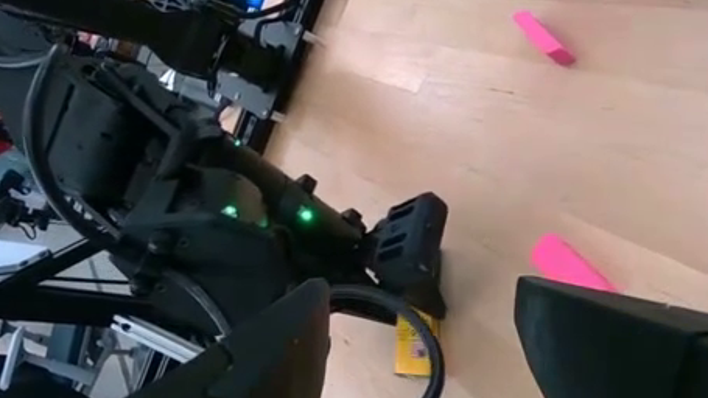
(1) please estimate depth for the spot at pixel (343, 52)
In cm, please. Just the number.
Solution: 58.3
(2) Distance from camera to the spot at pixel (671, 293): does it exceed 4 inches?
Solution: Yes.
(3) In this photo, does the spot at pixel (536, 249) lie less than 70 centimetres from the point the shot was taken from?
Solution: Yes.
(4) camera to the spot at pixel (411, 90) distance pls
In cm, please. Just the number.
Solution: 47.1
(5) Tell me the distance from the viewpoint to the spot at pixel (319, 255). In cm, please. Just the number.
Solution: 30.8
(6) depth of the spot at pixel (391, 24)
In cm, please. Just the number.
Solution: 52.5
